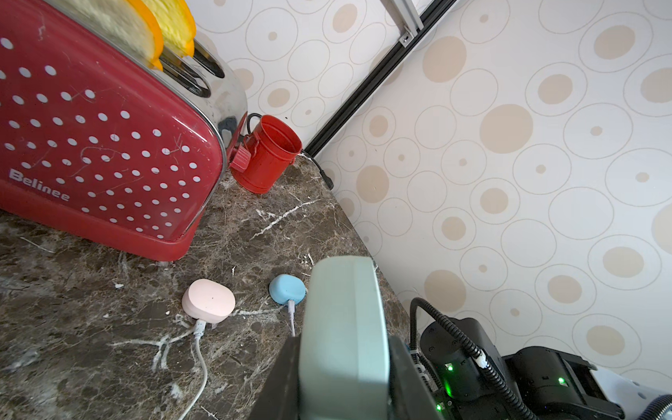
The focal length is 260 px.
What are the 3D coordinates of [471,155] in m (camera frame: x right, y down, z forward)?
(0.333, -0.127, 0.639)

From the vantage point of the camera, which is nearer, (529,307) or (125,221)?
(125,221)

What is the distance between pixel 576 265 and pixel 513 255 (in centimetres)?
11.2

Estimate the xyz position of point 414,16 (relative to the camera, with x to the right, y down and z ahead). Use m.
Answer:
(0.180, -0.414, 0.585)

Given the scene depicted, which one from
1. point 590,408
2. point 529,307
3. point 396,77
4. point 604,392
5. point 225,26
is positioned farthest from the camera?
point 396,77

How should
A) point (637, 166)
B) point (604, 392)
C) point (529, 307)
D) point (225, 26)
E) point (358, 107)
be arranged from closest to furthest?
point (604, 392)
point (225, 26)
point (637, 166)
point (529, 307)
point (358, 107)

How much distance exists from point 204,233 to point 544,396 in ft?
1.433

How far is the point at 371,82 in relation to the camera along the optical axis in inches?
28.59

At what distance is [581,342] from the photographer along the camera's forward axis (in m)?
0.562

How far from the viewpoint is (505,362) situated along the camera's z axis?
0.273 m

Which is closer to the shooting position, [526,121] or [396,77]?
[526,121]

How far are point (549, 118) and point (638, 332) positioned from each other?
43.4cm

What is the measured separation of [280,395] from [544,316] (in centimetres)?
73.7

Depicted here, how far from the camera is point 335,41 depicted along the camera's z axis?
1.904 ft

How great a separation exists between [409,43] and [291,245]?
21.92 inches

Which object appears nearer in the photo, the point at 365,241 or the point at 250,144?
the point at 250,144

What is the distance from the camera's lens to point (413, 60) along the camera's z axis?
68.9cm

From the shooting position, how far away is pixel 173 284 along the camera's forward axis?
13.13 inches

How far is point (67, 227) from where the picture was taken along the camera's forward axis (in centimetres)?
27.2

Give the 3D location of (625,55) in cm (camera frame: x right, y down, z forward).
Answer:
(55.3, -27.7, 48.4)

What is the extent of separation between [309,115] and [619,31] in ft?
2.238

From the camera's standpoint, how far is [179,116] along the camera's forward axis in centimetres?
23.0

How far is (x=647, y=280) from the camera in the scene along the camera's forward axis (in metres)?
0.499
